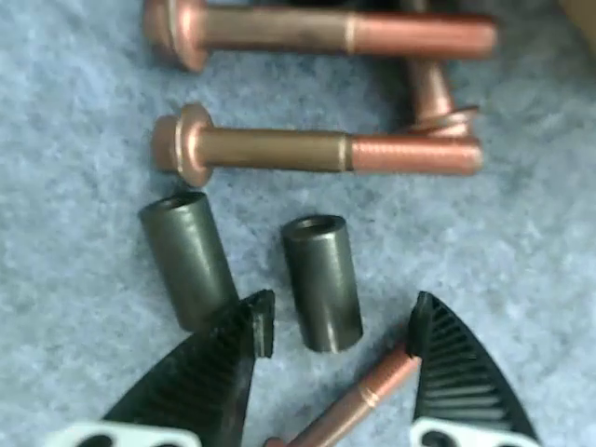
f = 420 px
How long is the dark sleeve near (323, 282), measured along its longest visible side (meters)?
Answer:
0.038 m
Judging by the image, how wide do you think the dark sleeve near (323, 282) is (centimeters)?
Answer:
1.7 cm
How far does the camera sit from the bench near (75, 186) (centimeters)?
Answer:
11.6 cm
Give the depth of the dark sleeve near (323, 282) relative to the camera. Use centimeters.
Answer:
10.8 cm
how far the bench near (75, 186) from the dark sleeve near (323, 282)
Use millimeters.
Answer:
73 mm
